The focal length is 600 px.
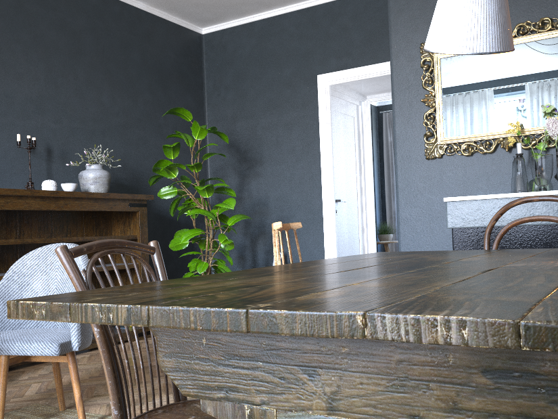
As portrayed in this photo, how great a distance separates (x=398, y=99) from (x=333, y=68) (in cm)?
166

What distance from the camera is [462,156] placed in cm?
384

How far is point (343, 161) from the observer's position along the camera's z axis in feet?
19.7

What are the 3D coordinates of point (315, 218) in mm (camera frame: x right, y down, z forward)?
(348, 91, 5692)

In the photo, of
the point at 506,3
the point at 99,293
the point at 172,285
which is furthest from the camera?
the point at 172,285

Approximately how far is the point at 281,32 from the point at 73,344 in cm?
419

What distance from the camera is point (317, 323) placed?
27.1 inches

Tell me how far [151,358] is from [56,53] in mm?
2533

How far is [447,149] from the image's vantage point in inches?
153

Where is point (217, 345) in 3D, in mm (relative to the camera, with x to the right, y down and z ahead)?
(-101, 224, 984)

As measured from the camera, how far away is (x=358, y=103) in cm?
634

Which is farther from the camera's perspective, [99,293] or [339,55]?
[339,55]

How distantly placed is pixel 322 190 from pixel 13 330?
3.34 m

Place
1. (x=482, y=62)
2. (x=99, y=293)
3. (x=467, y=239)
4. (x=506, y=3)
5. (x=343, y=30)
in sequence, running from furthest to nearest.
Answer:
(x=343, y=30) → (x=482, y=62) → (x=467, y=239) → (x=99, y=293) → (x=506, y=3)

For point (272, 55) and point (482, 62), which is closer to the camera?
point (482, 62)

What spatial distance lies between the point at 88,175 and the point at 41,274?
5.98 ft

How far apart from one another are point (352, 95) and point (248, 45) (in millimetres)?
1163

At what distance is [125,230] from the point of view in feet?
16.6

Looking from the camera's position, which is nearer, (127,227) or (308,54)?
(127,227)

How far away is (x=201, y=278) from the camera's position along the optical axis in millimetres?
1310

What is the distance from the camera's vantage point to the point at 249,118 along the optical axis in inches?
240

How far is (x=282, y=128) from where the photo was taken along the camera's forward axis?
590 cm

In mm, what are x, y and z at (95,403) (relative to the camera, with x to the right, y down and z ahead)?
(-924, 973, 3014)
